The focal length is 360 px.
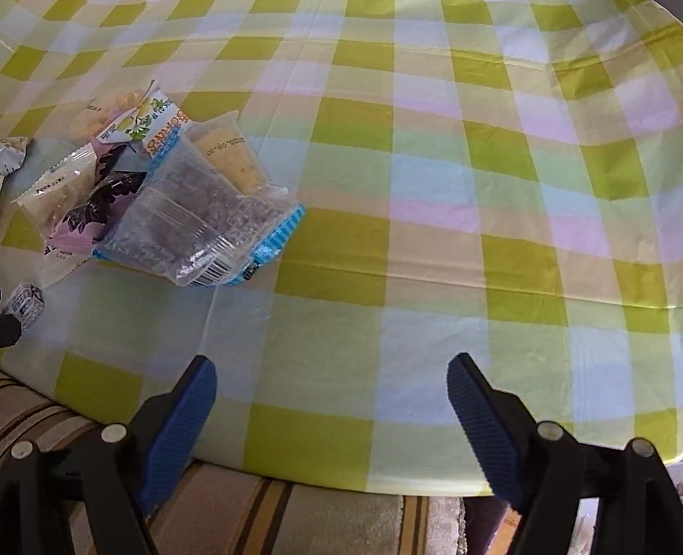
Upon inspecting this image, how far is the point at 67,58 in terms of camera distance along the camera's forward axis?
0.953 ft

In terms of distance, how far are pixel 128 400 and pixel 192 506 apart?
64 millimetres

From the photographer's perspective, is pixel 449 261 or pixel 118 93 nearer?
pixel 449 261

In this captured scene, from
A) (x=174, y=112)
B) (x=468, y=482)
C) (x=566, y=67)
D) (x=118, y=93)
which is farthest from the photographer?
(x=566, y=67)

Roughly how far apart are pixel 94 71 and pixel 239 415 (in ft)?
1.28

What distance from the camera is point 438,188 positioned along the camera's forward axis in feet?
0.71

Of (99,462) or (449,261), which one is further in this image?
(449,261)

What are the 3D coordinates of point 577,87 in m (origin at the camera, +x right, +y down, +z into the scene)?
(0.232, -0.183, 0.256)

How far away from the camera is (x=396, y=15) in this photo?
32.1 cm

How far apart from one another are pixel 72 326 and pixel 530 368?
0.25 m

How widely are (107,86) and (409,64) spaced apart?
29.8cm

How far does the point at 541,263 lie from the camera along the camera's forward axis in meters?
0.20

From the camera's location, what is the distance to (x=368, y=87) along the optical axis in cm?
26.4

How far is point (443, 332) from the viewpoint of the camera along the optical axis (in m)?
0.17

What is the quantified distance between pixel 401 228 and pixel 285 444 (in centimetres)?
13.1

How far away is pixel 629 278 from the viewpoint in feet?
0.65

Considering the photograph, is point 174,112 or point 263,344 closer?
point 263,344

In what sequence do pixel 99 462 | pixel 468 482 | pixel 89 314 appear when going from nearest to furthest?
pixel 99 462 < pixel 468 482 < pixel 89 314

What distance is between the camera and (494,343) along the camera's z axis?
6.82 inches

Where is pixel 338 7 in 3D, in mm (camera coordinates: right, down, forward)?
(-2, -310, 327)

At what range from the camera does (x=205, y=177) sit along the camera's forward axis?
14.9cm

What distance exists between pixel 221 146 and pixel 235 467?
17.4 cm

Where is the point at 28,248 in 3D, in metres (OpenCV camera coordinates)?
(-0.218, -0.018, 0.178)
